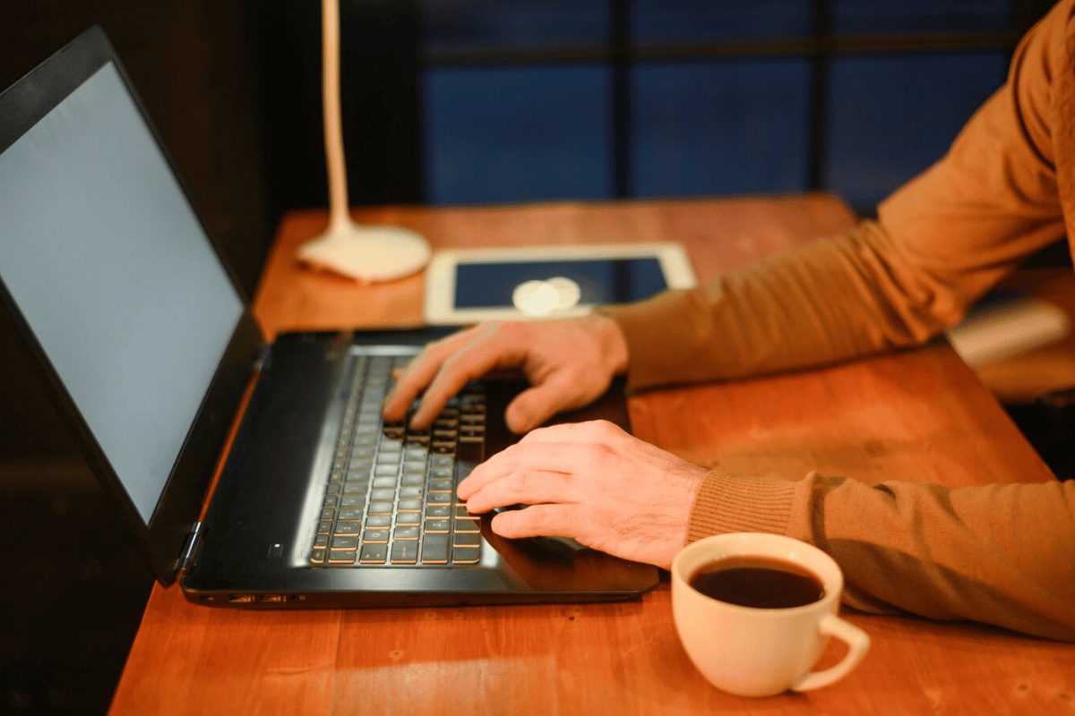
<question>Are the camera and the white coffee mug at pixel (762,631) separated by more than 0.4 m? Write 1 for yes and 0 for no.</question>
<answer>1</answer>
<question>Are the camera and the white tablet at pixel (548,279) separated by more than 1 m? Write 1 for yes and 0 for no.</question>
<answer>1</answer>
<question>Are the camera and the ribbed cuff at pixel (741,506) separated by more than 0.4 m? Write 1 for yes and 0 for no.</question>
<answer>1</answer>
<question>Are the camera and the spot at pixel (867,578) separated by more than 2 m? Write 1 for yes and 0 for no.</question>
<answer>0</answer>
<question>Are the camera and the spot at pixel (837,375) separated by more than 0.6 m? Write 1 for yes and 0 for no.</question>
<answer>1</answer>
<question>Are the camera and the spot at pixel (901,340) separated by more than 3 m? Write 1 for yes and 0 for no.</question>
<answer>0</answer>
